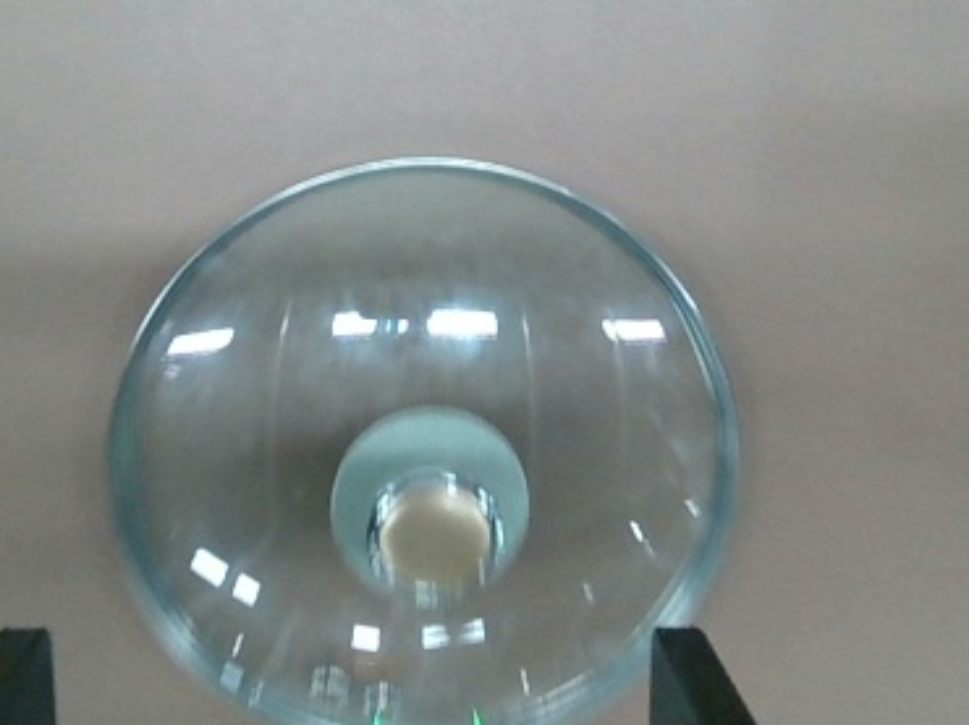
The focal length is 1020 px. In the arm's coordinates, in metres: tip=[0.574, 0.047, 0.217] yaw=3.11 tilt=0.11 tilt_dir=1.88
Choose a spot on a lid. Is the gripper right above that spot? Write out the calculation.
Lid: at (425, 456)
Where the gripper would land: (369, 318)
Offset right in the image ≈ 0.019 m
Offset up in the image ≈ -0.041 m
Image right, in the arm's axes = (cos(yaw), sin(yaw)) = (cos(3.11), sin(3.11)) = (-1.000, 0.032)
Image up, in the arm's axes = (-sin(yaw), cos(yaw)) = (-0.032, -1.000)
Move = offset right × image right + offset up × image up = 0.019 × (-1.000, 0.032) + (-0.041) × (-0.032, -1.000) = (-0.018, 0.042) m
Goal = tip + move = (0.574, 0.047) + (-0.018, 0.042) = (0.556, 0.089) m
Distance to move = √((-0.018)² + 0.042²) = 0.046 m
Lined up (within 0.02 m)? 0.046 ≥ 0.02, so no
